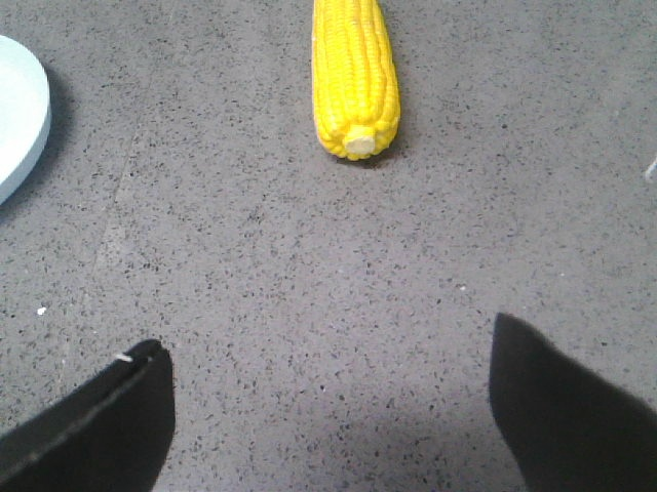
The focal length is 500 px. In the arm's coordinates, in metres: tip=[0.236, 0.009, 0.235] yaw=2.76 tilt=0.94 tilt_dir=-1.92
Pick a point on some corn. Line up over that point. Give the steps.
Corn: at (354, 77)
Going straight down, the gripper lands at: (352, 466)
Gap right in the picture ≈ 0.011 m
Gap up in the picture ≈ 0.194 m
Picture right, in the arm's axes = (cos(yaw), sin(yaw)) = (cos(2.76), sin(2.76)) = (-0.928, 0.372)
Picture up, in the arm's axes = (-sin(yaw), cos(yaw)) = (-0.372, -0.928)
Move = gap right × picture right + gap up × picture up = 0.011 × (-0.928, 0.372) + 0.194 × (-0.372, -0.928) = (-0.082, -0.176) m
New position = tip + move = (0.236, 0.009) + (-0.082, -0.176) = (0.154, -0.167) m
Length of the move = √((-0.082)² + (-0.176)²) = 0.194 m
Lined up to begin with (within 0.02 m)? 0.194 ≥ 0.02, so no
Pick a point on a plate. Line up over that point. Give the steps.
Plate: at (24, 81)
Going straight down, the gripper lands at: (352, 466)
Gap right in the picture ≈ -0.208 m
Gap up in the picture ≈ 0.237 m
Picture right, in the arm's axes = (cos(yaw), sin(yaw)) = (cos(2.76), sin(2.76)) = (-0.928, 0.372)
Picture up, in the arm's axes = (-sin(yaw), cos(yaw)) = (-0.372, -0.928)
Move = gap right × picture right + gap up × picture up = -0.208 × (-0.928, 0.372) + 0.237 × (-0.372, -0.928) = (0.105, -0.297) m
New position = tip + move = (0.236, 0.009) + (0.105, -0.297) = (0.341, -0.288) m
Length of the move = √(0.105² + (-0.297)²) = 0.315 m
Lined up to begin with (within 0.02 m)? 0.315 ≥ 0.02, so no
